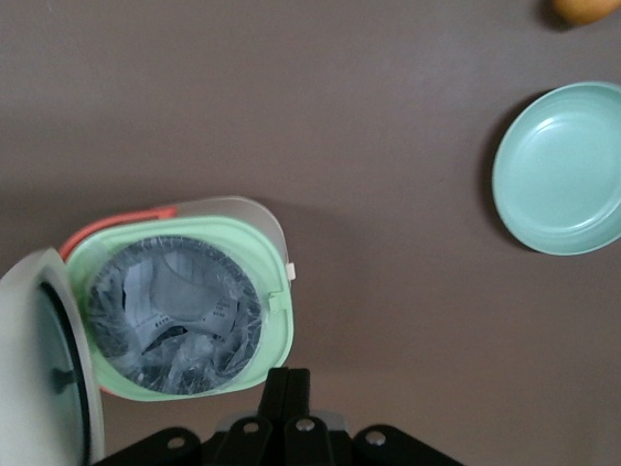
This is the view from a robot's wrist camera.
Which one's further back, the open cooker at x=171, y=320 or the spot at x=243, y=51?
The spot at x=243, y=51.
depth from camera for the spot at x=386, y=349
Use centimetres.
55.5 cm.
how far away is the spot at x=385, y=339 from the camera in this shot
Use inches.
21.7 in.
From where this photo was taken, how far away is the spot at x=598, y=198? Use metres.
0.504 m.
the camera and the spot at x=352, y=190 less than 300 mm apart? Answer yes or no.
No.
